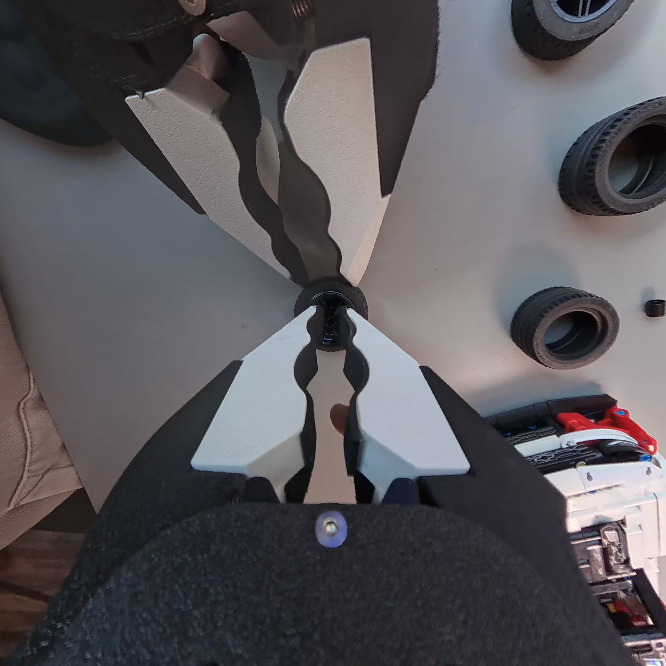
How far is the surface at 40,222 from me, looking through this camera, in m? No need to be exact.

0.16 m

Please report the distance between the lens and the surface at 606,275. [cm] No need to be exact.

16 cm

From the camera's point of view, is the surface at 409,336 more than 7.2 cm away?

Yes

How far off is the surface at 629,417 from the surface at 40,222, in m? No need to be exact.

0.36 m

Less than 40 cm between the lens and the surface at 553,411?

Yes

